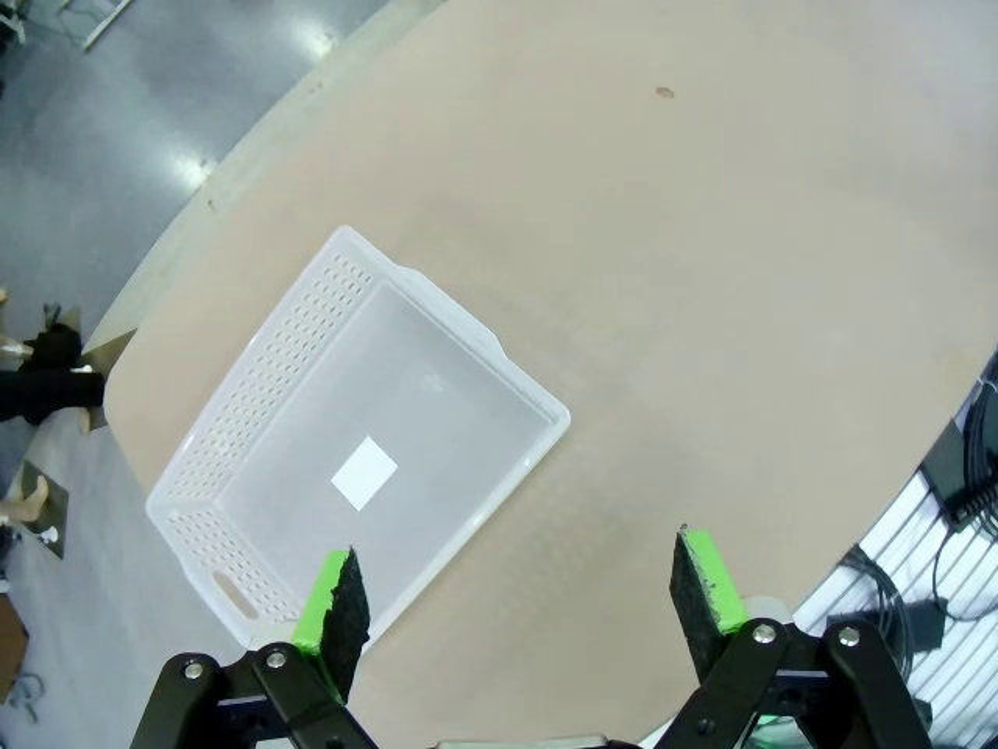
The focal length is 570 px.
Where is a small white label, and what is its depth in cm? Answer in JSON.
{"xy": [362, 473], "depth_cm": 43.6}
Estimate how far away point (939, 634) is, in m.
0.425
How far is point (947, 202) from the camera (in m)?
0.355
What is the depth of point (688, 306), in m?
0.395
